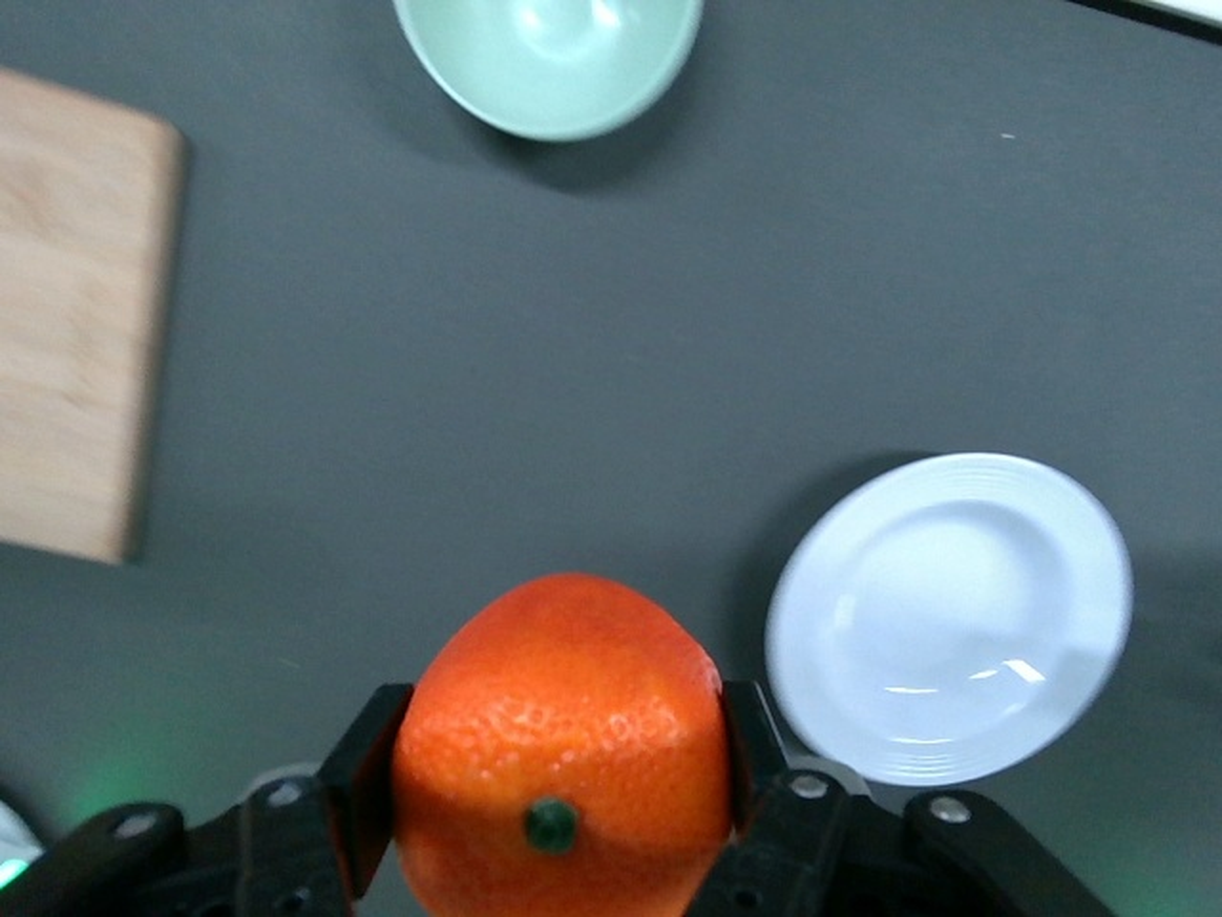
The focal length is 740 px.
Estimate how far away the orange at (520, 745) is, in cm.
13.2
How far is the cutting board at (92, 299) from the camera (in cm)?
38.8
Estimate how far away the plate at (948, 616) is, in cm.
44.2
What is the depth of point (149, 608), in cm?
43.6
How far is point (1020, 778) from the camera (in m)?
0.515
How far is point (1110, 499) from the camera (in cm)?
46.4
